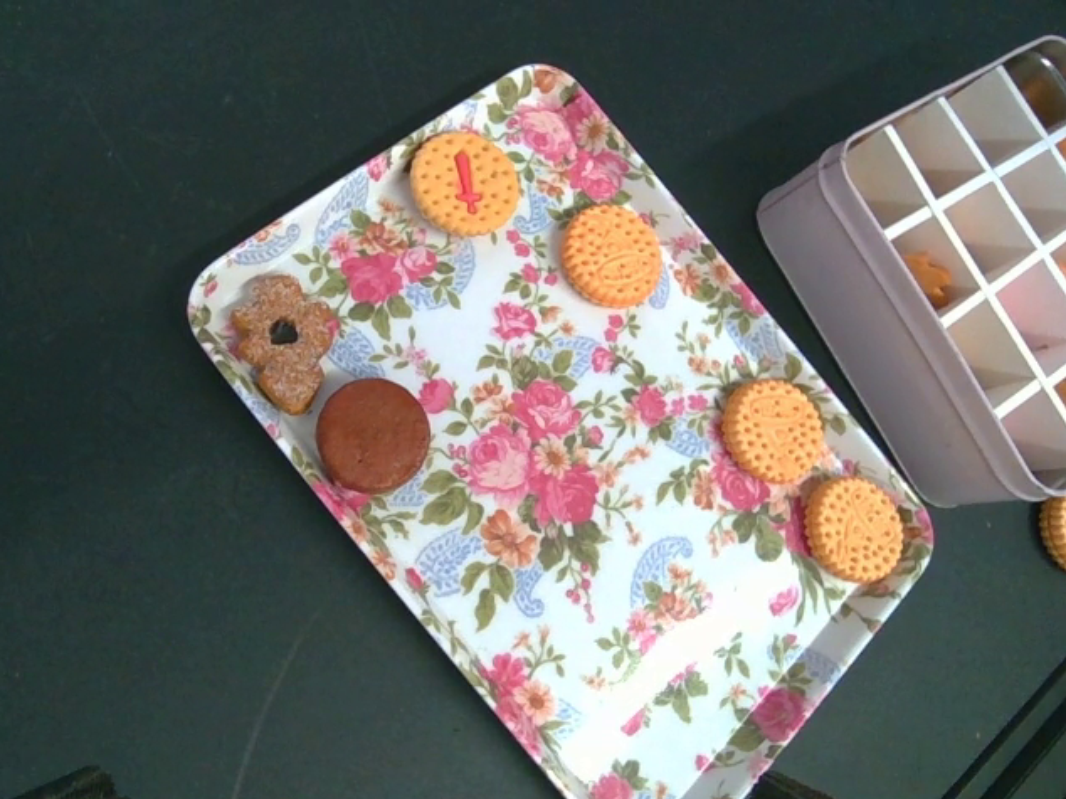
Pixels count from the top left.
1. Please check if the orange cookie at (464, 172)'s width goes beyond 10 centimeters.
No.
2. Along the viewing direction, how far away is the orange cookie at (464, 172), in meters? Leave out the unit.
0.315
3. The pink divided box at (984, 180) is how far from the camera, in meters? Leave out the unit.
0.342
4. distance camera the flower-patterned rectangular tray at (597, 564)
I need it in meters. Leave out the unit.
0.308
